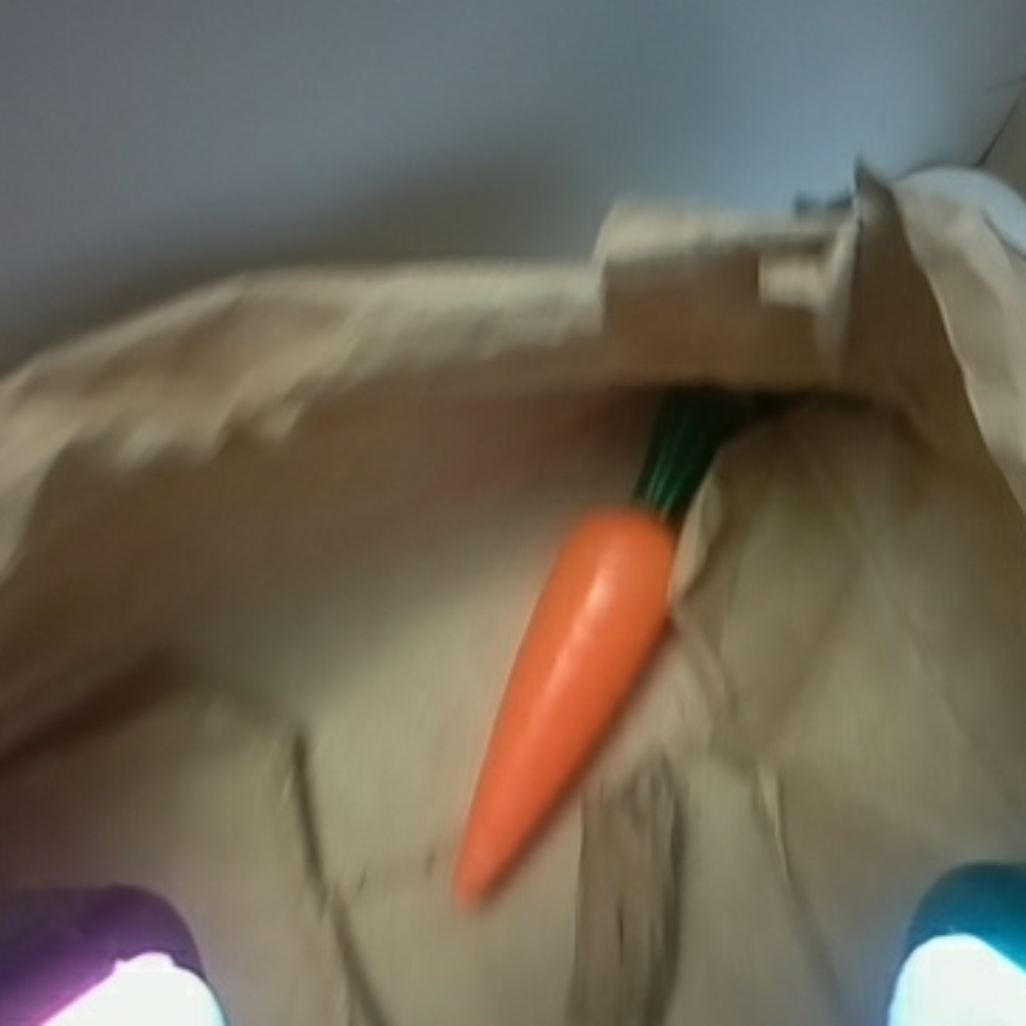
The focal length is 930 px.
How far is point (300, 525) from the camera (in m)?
0.224
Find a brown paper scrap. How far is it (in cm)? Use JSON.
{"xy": [632, 900], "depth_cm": 20.7}
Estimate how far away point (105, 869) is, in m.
0.222
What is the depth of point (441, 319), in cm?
14.2
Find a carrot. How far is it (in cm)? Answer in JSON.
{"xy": [579, 691], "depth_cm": 21.0}
